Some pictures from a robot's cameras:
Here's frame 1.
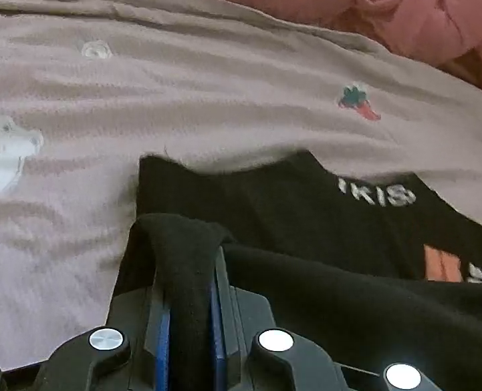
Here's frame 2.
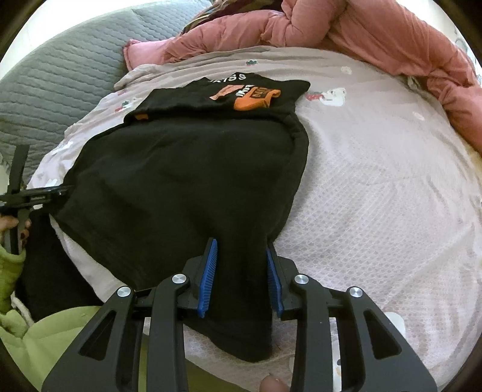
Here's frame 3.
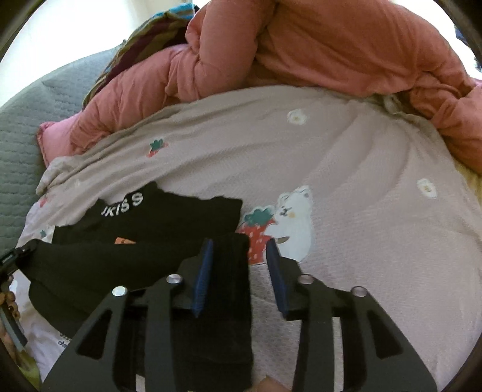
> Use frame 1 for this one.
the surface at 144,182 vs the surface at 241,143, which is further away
surface at 241,143
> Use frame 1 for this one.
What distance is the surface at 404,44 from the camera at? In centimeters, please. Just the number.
54.1
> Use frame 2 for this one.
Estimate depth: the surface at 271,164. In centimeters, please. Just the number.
16.0
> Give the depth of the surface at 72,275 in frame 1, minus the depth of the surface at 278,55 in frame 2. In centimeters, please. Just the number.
-22.2
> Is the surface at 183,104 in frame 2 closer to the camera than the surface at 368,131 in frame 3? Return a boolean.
false
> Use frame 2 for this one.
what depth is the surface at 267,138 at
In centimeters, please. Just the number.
19.2
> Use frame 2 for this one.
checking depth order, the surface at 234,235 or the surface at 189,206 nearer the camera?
surface at 234,235
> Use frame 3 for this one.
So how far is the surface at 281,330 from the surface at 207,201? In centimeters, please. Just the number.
16.0
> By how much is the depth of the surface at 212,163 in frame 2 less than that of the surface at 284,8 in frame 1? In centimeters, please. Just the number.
34.3
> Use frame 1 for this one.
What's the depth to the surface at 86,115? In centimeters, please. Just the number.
33.0
